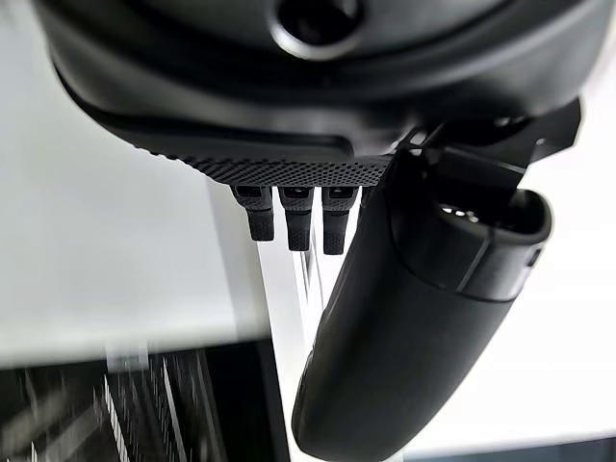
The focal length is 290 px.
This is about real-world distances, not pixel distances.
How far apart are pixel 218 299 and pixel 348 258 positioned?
0.326 m

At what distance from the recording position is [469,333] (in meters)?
0.067

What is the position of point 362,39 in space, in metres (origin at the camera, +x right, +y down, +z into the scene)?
(0.006, -0.029, 0.042)

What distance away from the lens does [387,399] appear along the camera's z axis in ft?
0.264

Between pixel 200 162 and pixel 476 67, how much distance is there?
0.063 m

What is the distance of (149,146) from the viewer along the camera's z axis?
0.063 metres

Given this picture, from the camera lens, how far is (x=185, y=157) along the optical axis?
70mm

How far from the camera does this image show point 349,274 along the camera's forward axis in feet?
0.252

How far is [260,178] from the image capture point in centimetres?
9.2

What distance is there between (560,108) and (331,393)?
88 mm

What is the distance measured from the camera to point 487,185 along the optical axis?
5.7cm

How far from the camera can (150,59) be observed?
0.042m

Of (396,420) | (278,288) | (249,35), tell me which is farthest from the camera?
(278,288)

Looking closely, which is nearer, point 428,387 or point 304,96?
point 304,96

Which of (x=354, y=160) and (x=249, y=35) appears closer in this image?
(x=249, y=35)

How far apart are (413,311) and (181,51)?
0.064 metres

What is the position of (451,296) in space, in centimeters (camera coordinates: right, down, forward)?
(2.8, 1.1, 6.2)

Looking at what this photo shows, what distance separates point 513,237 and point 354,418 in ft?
0.220

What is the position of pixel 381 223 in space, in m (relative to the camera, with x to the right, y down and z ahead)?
(0.013, -0.005, 0.065)

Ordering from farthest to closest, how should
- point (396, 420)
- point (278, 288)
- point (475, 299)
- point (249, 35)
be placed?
point (278, 288), point (396, 420), point (475, 299), point (249, 35)

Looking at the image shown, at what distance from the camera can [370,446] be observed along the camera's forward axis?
9.1cm

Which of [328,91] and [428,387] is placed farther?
[428,387]
